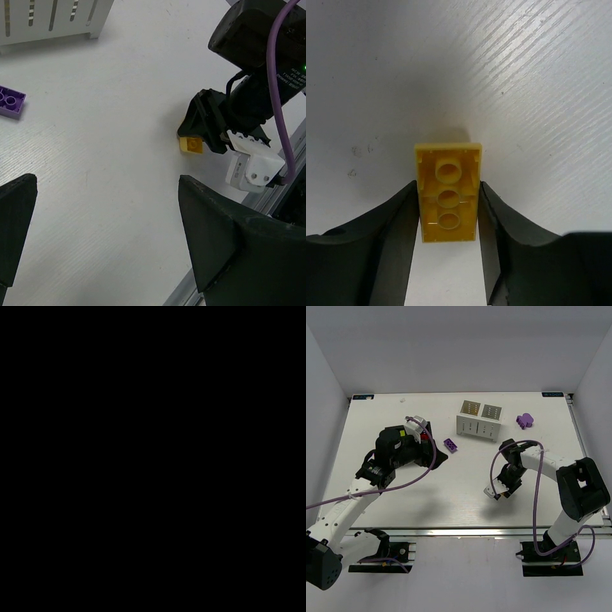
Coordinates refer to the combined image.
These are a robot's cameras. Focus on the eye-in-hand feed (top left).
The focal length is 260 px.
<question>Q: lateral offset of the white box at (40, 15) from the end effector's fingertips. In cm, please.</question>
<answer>9.7 cm left</answer>
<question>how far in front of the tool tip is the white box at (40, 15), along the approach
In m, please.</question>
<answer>0.280 m</answer>
